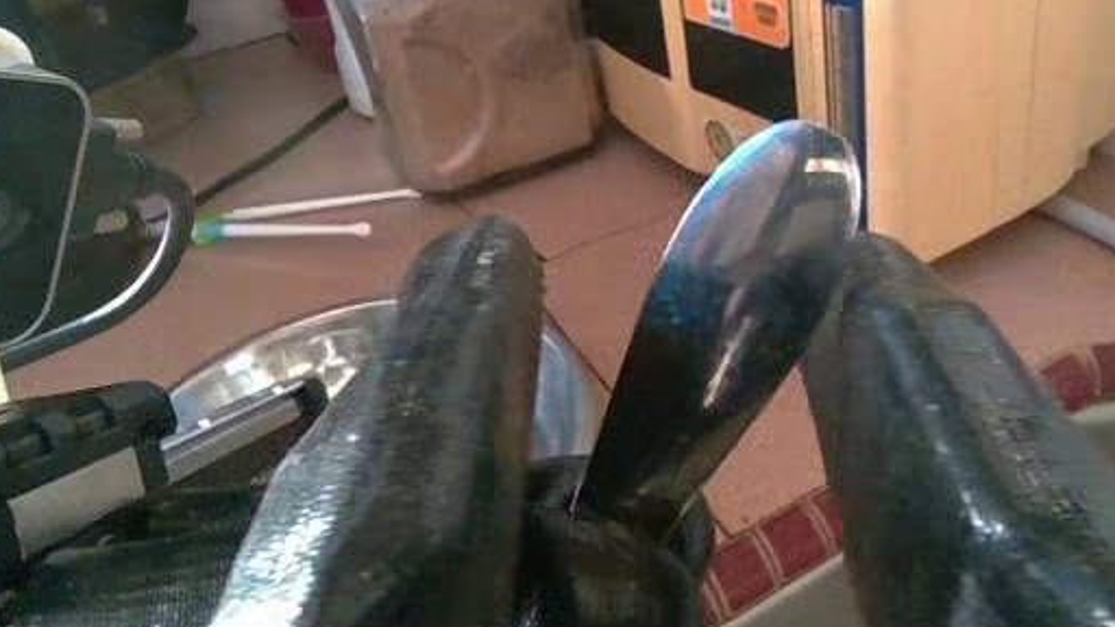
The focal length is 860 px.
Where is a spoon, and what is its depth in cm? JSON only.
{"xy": [748, 279], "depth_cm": 8.0}
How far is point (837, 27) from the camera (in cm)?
29.0
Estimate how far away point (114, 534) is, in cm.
11.3
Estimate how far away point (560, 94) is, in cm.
46.0
